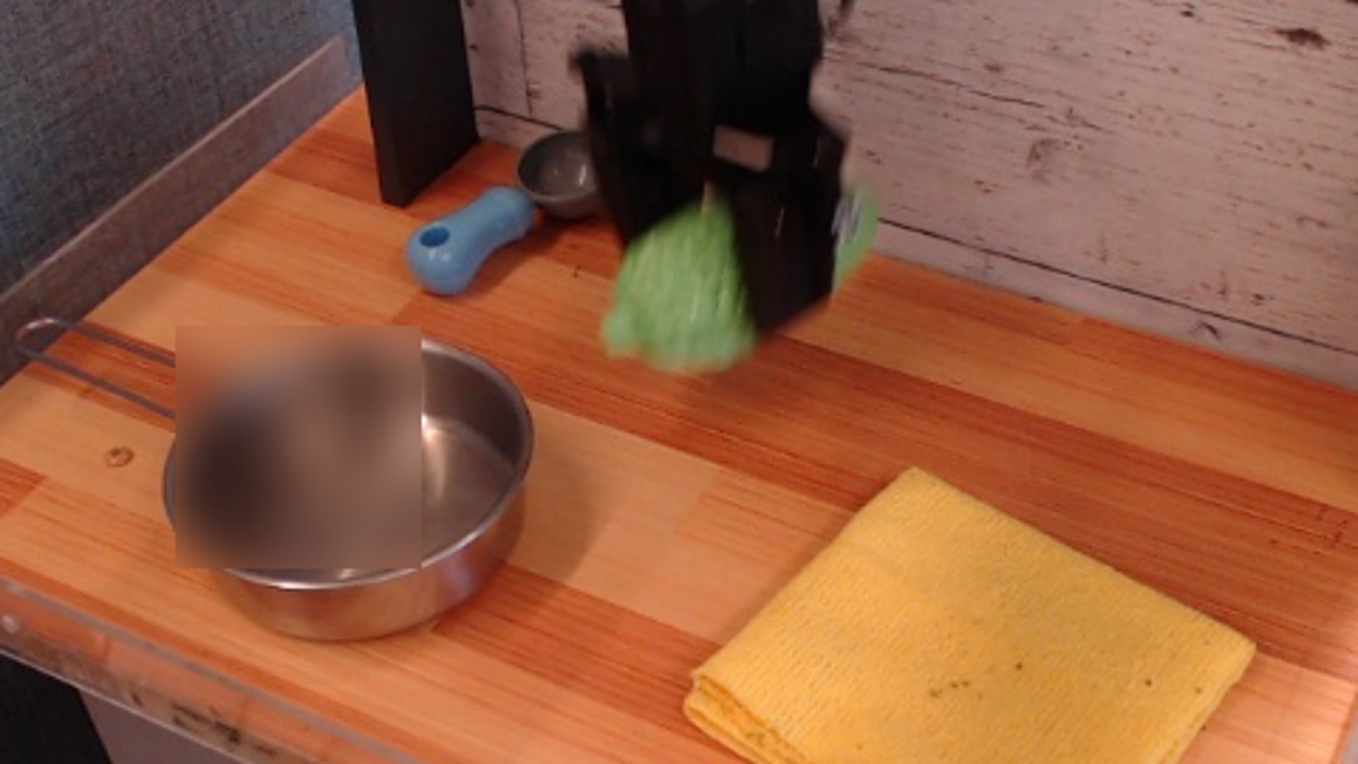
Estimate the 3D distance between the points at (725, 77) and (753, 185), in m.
0.029
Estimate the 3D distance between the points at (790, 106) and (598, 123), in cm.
6.6
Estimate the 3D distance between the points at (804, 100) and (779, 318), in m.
0.060
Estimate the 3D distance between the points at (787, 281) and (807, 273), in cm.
0.8
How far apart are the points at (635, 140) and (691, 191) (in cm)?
3.0
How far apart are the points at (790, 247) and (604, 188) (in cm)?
7.0
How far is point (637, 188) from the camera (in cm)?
49.5
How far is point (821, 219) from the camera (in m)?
0.446
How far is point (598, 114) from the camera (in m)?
0.490
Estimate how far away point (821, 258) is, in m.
0.480
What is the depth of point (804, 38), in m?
0.463
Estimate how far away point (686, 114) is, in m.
0.453
